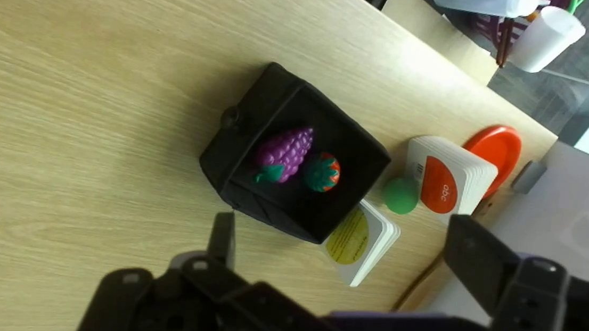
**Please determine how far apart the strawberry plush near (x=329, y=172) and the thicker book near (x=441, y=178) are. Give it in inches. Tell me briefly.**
My estimate is 6.4in.

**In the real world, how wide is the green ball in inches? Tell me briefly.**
The green ball: about 2.0in.

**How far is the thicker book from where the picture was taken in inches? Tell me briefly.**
Roughly 19.8in from the viewpoint.

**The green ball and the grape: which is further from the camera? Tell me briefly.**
It would be the green ball.

